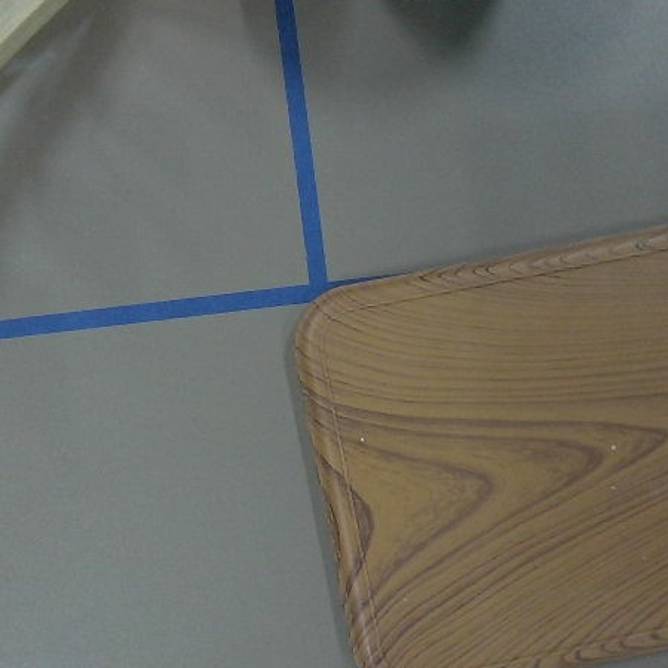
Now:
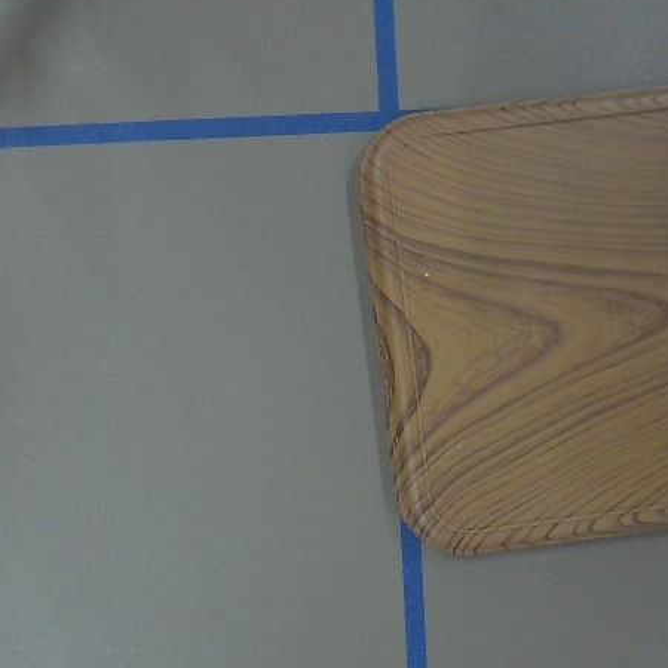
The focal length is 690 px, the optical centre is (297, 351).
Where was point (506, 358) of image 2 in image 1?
[443, 511]
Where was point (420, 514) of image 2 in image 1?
[374, 667]
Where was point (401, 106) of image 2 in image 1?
[330, 278]
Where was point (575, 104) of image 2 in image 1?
[488, 270]
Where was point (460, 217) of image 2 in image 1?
[390, 382]
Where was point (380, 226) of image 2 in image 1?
[316, 396]
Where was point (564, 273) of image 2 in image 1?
[491, 428]
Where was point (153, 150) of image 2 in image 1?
[102, 336]
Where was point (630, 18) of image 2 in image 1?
[535, 183]
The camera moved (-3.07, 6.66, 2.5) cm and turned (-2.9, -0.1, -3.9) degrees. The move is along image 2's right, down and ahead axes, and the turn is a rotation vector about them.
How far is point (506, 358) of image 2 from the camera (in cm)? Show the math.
Same point in image 1: (443, 511)
Lens distortion: small
Without the rotation = (443, 511) rotated by (2.9, 0.1, 3.9) degrees = (433, 484)
Disparity in y = 484 - 358 = 126 px
Pixels from centre = 484 - 351 = 133 px
Depth = (focal length × move down - pixels from centre × move ahead) / disparity = (690 × 6.66 - 133 × 2.5) / 126 = (4595.4 - 332.5) / 126 = 4262.9 / 126 = 33.8 cm
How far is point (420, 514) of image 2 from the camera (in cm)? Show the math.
Same point in image 1: (374, 667)
Lens distortion: small
Without the rotation = (374, 667) rotated by (2.9, 0.1, 3.9) degrees = (354, 630)
Disparity in y = 630 - 514 = 116 px
Pixels from centre = 630 - 351 = 279 px
Depth = (focal length × move down - pixels from centre × move ahead) / disparity = (690 × 6.66 - 279 × 2.5) / 116 = (4595.4 - 697.5) / 116 = 3897.9 / 116 = 33.6 cm
